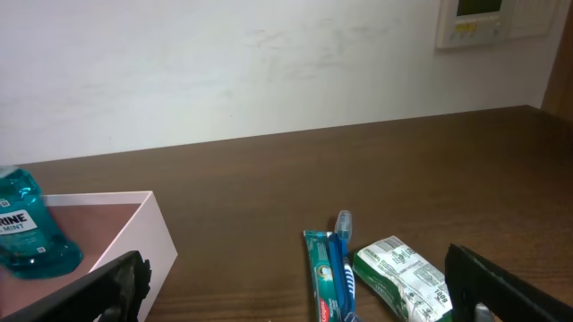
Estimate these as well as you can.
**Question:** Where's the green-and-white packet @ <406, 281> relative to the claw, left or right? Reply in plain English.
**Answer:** From the hand's current position, the green-and-white packet @ <406, 281> is to the right.

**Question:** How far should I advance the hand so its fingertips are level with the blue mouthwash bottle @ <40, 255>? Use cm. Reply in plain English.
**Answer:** The gripper's remaining advance to be level with the blue mouthwash bottle @ <40, 255> is 16.6cm.

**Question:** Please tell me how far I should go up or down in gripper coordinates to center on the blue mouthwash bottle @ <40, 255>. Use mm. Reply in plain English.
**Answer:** In the gripper's own frame, the vertical correction needed to align with the blue mouthwash bottle @ <40, 255> is 151mm down.

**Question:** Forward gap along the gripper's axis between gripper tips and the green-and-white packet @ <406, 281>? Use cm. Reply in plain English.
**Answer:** Along the gripper's pointing direction, the green-and-white packet @ <406, 281> lies ahead of the fingertips by 10.9cm.

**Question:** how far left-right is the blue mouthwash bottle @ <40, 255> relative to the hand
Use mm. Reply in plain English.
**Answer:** In the left-right direction, the blue mouthwash bottle @ <40, 255> is displaced from the claw by 264mm to the left.

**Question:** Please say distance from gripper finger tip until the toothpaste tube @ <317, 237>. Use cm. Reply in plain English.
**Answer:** The Euclidean distance from the gripper fingertips to the toothpaste tube @ <317, 237> is 24.2cm.

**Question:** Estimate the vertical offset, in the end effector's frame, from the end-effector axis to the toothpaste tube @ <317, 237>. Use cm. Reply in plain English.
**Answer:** In the gripper's frame, the vertical correction needed to align with the toothpaste tube @ <317, 237> is 14.4cm down.

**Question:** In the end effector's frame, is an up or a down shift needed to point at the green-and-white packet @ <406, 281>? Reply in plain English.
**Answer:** In the gripper frame, the vertical direction toward the green-and-white packet @ <406, 281> is down.

